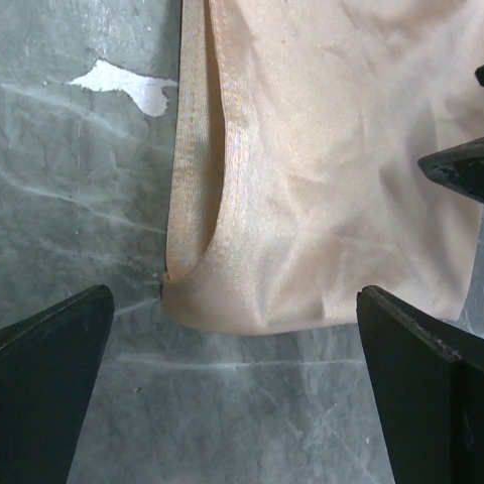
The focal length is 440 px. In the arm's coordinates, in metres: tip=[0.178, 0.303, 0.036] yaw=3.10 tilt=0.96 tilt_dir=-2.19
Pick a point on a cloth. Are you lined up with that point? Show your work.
Cloth: pixel (331, 91)
Where the gripper would land if lowered straight down: (228, 293)
Error right in the picture ≈ 0.081 m
Error up in the picture ≈ 0.083 m
Picture right, in the arm's axes = (cos(yaw), sin(yaw)) = (cos(3.10), sin(3.10)) = (-0.999, 0.042)
Picture up, in the arm's axes = (-sin(yaw), cos(yaw)) = (-0.042, -0.999)
Move = error right · picture right + error up · picture up = 0.081 · (-0.999, 0.042) + 0.083 · (-0.042, -0.999) = (-0.084, -0.080) m
Target = tip + move = (0.178, 0.303) + (-0.084, -0.080) = (0.094, 0.223) m
Distance to move = √((-0.084)² + (-0.080)²) = 0.116 m
Lined up (within 0.02 m)? 0.116 ≥ 0.02, so no
